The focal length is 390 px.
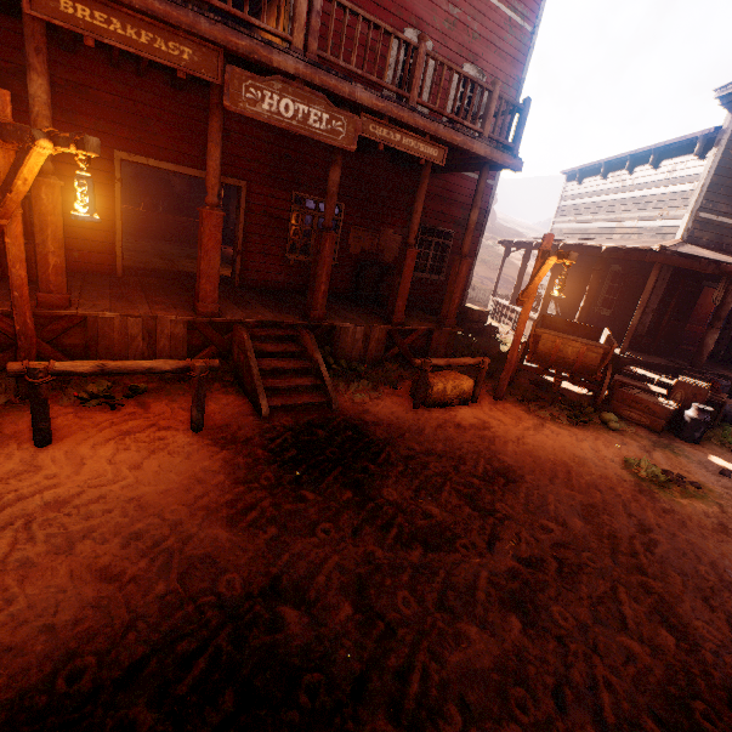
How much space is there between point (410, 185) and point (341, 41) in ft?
17.2

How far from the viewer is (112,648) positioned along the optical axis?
2486 mm

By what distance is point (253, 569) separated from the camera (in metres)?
3.20

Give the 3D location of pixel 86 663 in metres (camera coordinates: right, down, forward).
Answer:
(-1.69, 1.80, 2.37)

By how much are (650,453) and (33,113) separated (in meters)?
10.5

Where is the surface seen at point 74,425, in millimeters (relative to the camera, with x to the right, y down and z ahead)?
(-3420, 702, 4636)

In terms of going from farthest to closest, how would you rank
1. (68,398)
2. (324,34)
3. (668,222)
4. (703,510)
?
(668,222), (324,34), (703,510), (68,398)

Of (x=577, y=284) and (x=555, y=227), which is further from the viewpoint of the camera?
(x=555, y=227)

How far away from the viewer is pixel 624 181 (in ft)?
45.4

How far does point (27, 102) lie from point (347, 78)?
17.5 feet

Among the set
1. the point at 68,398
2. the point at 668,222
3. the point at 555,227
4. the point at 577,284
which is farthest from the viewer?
the point at 555,227

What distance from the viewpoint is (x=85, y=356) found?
19.5 feet

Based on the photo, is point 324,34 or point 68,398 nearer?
point 68,398

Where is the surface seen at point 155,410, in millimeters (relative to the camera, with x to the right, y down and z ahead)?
(-2814, 606, 5273)

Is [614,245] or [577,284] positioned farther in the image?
[577,284]

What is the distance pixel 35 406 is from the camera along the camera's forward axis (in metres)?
4.01

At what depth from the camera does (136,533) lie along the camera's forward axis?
3.35 meters

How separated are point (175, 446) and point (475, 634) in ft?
12.0

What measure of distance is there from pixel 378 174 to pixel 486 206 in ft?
14.0

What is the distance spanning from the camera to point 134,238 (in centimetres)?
1457

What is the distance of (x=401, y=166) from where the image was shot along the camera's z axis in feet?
34.3

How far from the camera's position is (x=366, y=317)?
8758mm

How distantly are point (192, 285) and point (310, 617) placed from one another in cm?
740
